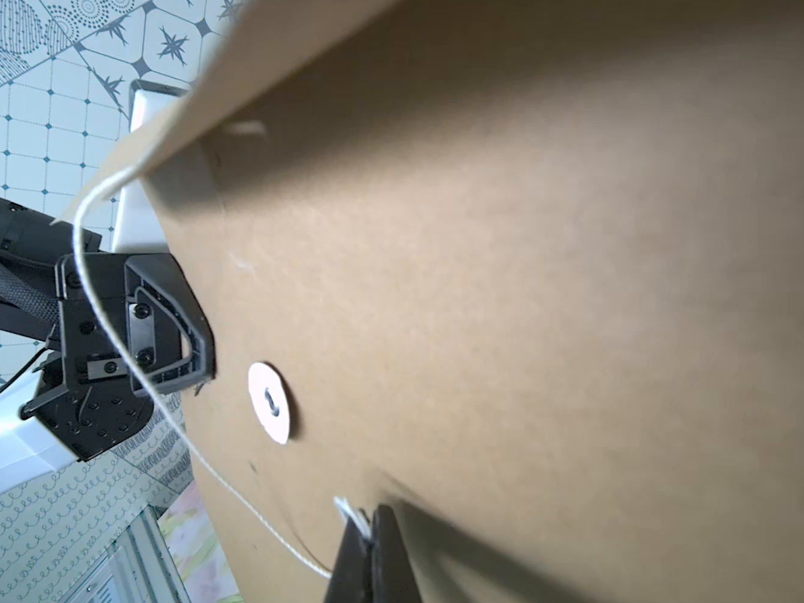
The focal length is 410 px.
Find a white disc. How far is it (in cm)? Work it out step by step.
Pixel: (267, 391)
Endpoints: (257, 362), (283, 444)
Span in pixels = sqrt((283 - 257)^2 + (444 - 362)^2) = 86 px
Physical span: about 2.6 cm
Depth = focal length * physical span / span in pixels = 410 * 2.6 / 86 = 12.4 cm
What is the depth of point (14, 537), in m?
0.627
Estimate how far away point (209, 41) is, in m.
0.645
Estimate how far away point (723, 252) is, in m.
0.036
